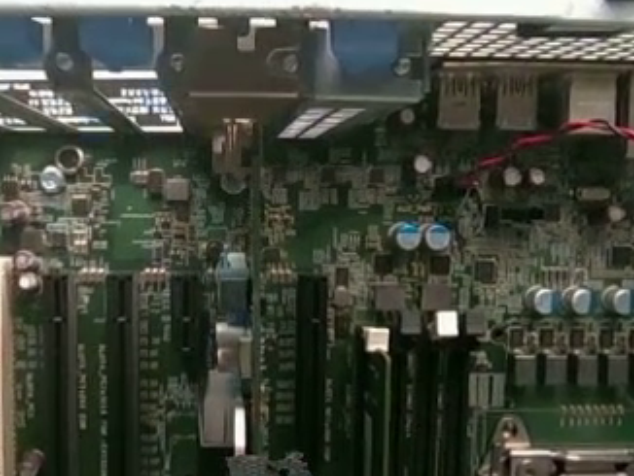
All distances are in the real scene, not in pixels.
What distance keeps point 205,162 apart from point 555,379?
135mm

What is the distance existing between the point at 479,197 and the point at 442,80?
0.04 m

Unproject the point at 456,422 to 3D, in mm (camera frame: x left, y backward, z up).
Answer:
(-45, -257, -61)

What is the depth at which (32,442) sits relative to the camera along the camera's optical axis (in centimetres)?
24.1

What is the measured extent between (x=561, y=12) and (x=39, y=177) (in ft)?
0.60

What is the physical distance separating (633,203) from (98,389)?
18.7cm

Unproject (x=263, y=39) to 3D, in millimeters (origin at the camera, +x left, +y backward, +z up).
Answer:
(10, -134, 35)

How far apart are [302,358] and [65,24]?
0.15 metres

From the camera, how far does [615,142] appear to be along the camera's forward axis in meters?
0.24

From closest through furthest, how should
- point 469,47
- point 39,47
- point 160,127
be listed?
point 39,47
point 469,47
point 160,127

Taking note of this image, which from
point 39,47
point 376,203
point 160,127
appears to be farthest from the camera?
point 376,203

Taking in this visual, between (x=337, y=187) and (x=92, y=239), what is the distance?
3.20 inches

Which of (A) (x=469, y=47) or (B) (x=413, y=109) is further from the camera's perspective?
(B) (x=413, y=109)

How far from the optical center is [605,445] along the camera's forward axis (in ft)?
0.88

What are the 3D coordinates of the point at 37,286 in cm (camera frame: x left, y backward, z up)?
(8.8, -23.3, -1.5)

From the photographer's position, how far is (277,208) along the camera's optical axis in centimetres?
25.0

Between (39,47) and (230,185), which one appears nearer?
(39,47)

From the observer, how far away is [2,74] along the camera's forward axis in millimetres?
135

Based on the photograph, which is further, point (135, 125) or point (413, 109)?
point (413, 109)

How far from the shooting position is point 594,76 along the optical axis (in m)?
0.23

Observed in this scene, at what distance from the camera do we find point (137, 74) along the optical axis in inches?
5.36

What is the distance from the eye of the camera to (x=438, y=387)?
0.25 metres

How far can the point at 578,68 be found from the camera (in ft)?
0.74
